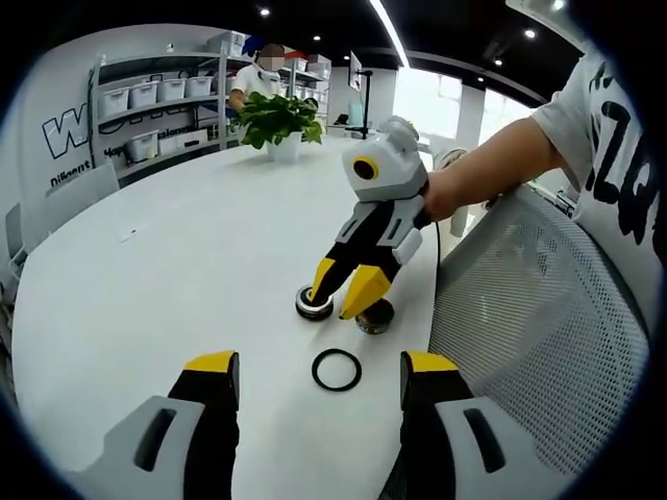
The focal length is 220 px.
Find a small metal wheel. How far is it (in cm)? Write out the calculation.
Pixel: (316, 313)
Opposite edges: (296, 297), (330, 313)
Apparent span = sqrt((330 - 296)^2 + (313 - 297)^2) = 38 px
Physical span: about 4.1 cm
Distance from the camera = focal length * physical span / apparent span = 220 * 4.1 / 38 = 23.7 cm
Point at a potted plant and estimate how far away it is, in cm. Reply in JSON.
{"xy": [276, 120], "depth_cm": 70.5}
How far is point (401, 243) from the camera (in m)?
0.179
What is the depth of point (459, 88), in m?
3.420
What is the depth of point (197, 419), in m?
0.045
